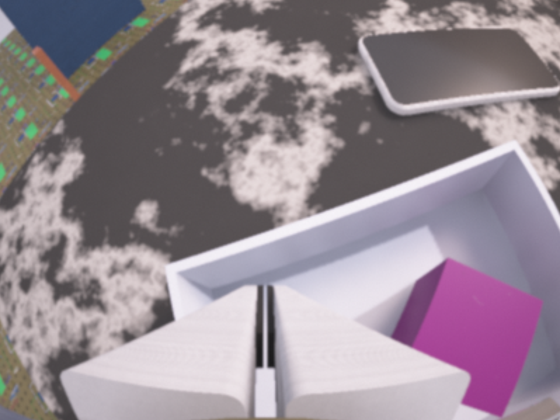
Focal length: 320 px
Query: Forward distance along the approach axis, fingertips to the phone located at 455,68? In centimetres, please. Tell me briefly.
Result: About 8.7 centimeters.
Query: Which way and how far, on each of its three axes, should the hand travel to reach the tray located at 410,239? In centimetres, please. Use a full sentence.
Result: The fingertips need to go 6.9 centimeters right, 0.9 centimeters up and 3.8 centimeters forward.
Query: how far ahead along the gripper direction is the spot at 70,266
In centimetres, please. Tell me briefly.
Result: The spot at 70,266 is 6.6 centimeters ahead.
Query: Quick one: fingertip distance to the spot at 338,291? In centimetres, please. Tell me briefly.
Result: Approximately 4.7 centimeters.
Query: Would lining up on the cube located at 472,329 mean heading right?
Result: Yes.
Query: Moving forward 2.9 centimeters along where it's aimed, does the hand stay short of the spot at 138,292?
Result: Yes.
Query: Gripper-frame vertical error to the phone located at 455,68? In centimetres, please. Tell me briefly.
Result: 10.9 centimeters up.
